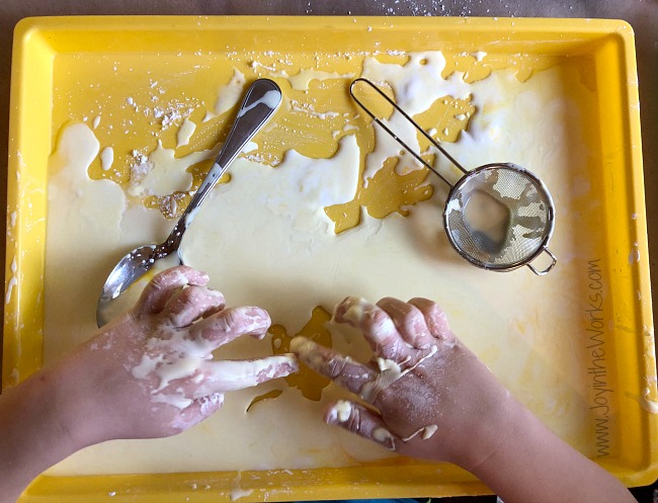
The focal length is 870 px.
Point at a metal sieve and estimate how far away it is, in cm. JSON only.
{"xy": [489, 207], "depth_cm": 51.5}
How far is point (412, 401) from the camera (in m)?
0.474
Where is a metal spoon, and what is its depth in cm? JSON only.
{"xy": [230, 150], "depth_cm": 50.8}
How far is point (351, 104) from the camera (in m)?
0.521
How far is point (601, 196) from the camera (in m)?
0.521
